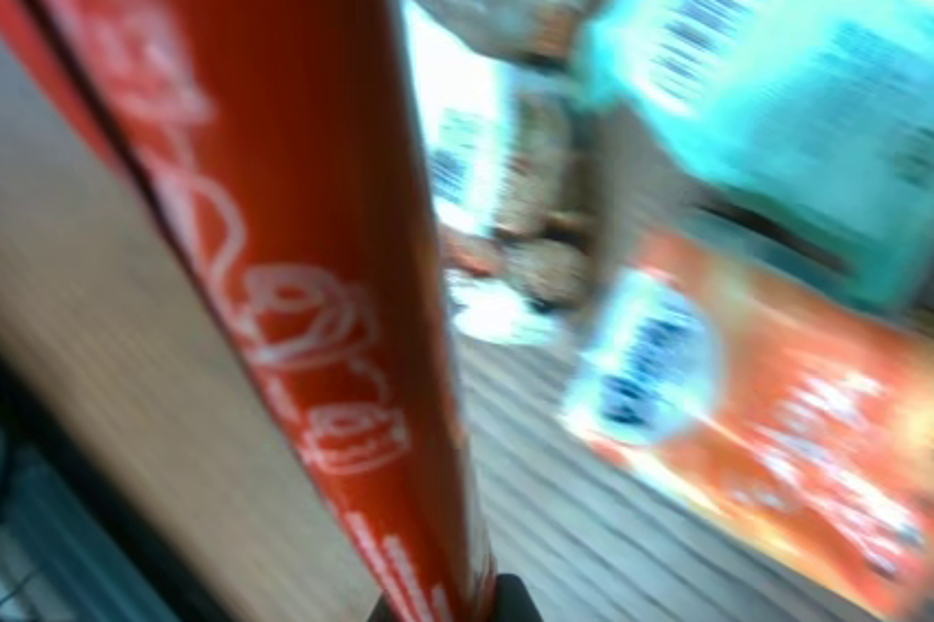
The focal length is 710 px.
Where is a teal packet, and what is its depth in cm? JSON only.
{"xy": [827, 77], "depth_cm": 12.3}
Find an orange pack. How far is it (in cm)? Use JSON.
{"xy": [840, 432], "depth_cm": 12.9}
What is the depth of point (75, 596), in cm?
29.4
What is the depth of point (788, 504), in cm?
13.8
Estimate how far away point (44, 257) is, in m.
0.29
